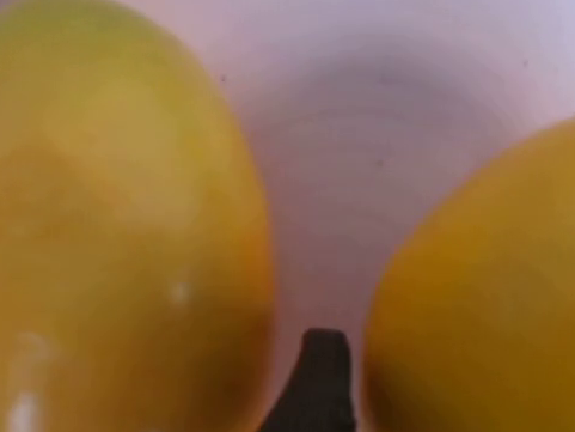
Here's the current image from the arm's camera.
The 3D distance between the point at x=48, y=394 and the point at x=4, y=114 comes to 4 cm.
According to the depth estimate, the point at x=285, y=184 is 16 cm from the camera.
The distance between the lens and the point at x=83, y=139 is 11 cm.
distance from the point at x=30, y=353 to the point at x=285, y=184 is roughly 7 cm
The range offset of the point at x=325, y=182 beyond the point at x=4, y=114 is 4 cm.
